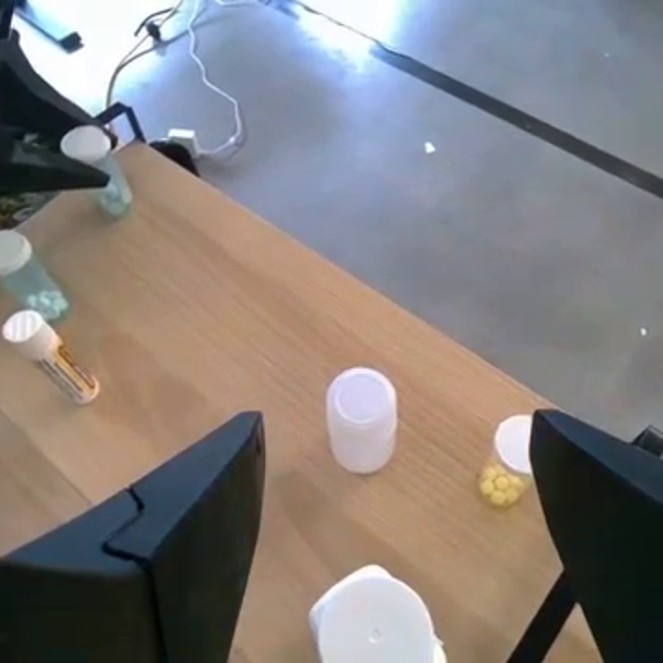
Compared with the jaws, the cap @ x=4, y=249 is off to the left.
